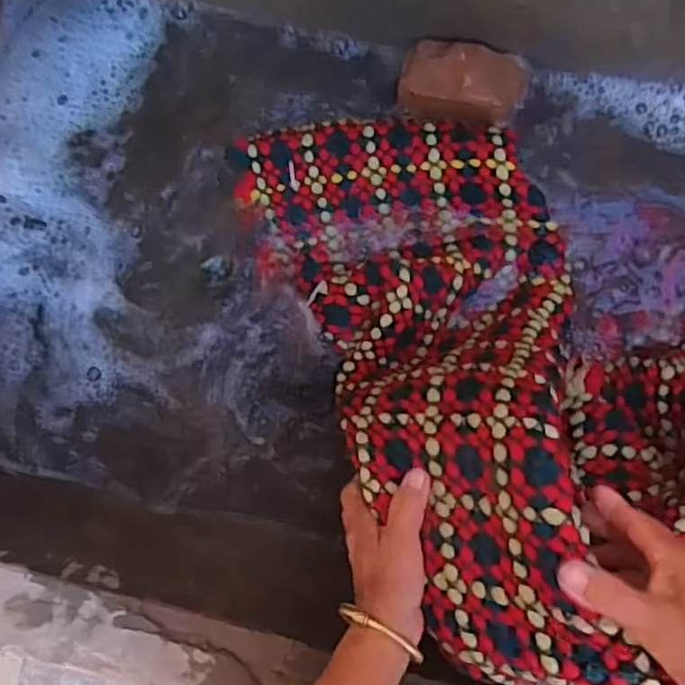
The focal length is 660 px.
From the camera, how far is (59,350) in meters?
0.654

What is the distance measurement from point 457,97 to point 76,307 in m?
0.409

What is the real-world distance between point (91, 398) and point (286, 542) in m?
0.242

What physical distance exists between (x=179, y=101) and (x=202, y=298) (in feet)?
0.617

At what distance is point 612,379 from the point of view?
23.29 inches

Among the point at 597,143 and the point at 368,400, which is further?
the point at 597,143

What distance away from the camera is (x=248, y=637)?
502 mm

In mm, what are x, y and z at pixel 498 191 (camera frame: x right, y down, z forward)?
(141, -138, 610)

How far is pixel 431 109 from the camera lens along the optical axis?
1.996 feet

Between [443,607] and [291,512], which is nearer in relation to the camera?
[443,607]

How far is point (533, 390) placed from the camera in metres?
0.473

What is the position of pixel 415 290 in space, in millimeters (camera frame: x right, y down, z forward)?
(65, -46, 591)

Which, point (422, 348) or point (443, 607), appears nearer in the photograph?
point (443, 607)

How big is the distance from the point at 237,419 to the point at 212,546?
120 mm

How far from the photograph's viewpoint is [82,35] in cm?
64.3

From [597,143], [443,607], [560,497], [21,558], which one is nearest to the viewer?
[560,497]

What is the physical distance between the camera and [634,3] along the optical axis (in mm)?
505

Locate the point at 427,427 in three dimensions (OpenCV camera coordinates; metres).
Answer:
(0.062, 0.062, 0.487)

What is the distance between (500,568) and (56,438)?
46.1cm

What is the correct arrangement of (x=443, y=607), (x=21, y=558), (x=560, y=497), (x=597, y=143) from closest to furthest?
(x=560, y=497)
(x=443, y=607)
(x=21, y=558)
(x=597, y=143)

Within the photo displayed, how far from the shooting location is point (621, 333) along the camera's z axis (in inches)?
24.13

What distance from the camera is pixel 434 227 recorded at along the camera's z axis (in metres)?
0.640

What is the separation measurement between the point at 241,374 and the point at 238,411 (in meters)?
0.037
